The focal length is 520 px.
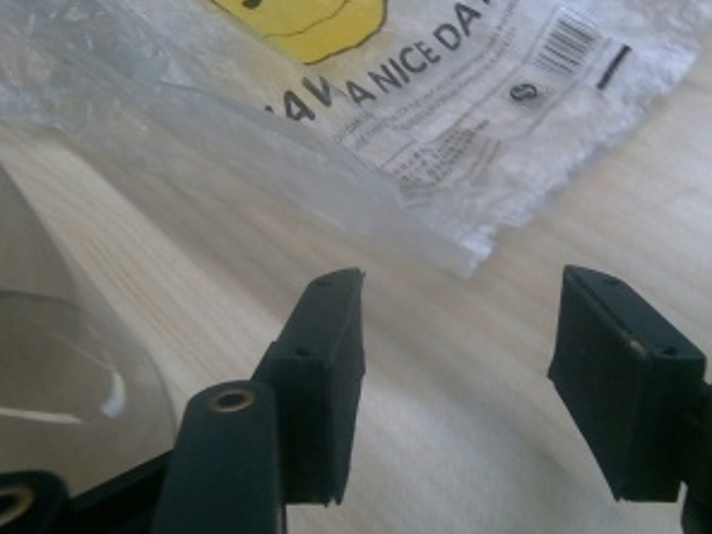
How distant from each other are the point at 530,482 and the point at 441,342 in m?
0.042

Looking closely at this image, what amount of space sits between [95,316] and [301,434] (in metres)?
0.112

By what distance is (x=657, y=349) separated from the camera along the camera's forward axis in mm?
68

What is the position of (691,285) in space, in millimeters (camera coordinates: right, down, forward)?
(98, 5, 143)

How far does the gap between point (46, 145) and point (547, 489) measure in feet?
0.700

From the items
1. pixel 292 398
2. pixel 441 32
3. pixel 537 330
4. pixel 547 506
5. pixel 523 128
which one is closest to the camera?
pixel 292 398

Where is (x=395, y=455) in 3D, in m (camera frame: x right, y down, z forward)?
(0.010, 0.046, 0.126)

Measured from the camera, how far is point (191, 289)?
16.4 centimetres

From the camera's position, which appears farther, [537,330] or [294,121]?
[294,121]

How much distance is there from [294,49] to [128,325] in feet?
0.457

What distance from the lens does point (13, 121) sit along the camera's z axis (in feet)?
0.740

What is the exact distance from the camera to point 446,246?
0.531ft

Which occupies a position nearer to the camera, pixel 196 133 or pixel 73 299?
pixel 73 299

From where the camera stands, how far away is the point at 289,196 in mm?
182

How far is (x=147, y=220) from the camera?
183 millimetres

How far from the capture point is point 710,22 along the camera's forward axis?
0.725 feet

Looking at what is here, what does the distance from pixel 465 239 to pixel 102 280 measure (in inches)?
4.46

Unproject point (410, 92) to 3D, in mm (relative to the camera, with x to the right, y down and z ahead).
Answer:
(22, -70, 210)

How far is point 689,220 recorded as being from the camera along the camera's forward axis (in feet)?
0.514

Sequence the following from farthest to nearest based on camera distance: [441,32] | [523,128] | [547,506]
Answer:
1. [441,32]
2. [523,128]
3. [547,506]

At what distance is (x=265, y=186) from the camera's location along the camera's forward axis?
0.612ft

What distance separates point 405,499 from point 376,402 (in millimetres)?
25

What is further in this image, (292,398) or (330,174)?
(330,174)
